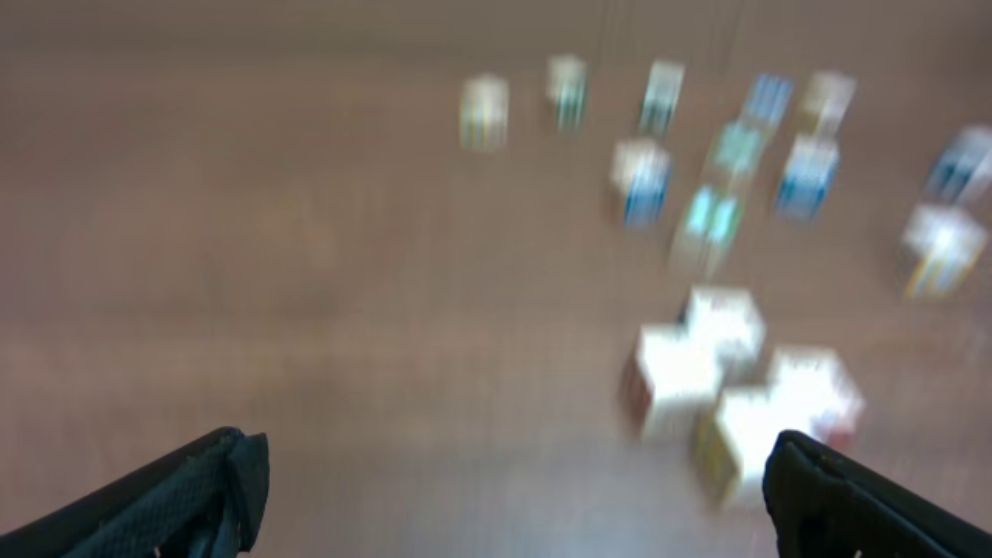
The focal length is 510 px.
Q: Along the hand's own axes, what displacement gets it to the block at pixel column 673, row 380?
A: right 7.7 cm; down 6.3 cm; forward 10.6 cm
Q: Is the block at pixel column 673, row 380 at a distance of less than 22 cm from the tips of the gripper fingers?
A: yep
